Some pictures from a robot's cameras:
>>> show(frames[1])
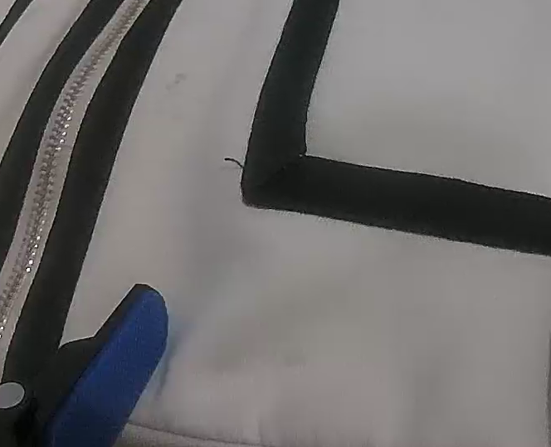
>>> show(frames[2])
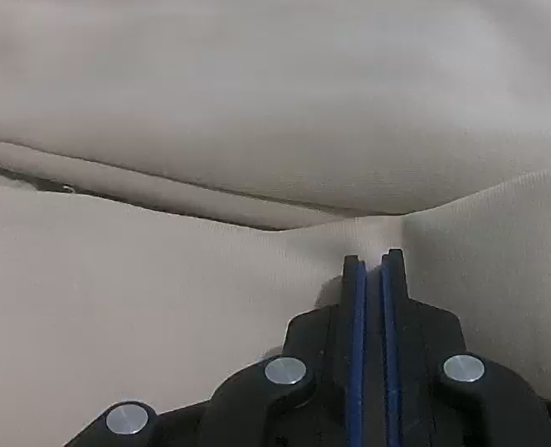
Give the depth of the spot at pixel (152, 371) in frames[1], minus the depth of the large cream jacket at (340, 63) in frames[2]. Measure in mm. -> -52 mm
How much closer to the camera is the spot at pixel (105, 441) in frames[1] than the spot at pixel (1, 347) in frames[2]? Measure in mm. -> 54 mm
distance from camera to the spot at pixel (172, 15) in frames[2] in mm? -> about 206 mm
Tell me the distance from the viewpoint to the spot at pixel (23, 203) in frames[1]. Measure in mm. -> about 138 mm
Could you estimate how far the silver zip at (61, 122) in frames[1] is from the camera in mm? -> about 145 mm
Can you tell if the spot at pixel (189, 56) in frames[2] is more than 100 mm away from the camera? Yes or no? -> yes
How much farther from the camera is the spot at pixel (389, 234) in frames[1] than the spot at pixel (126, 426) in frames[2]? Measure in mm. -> 42 mm
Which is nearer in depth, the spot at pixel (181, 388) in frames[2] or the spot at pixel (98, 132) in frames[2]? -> the spot at pixel (181, 388) in frames[2]
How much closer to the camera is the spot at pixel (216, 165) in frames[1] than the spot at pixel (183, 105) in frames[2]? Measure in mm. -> 33 mm
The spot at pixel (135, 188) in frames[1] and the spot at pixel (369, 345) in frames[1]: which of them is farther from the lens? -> the spot at pixel (135, 188) in frames[1]
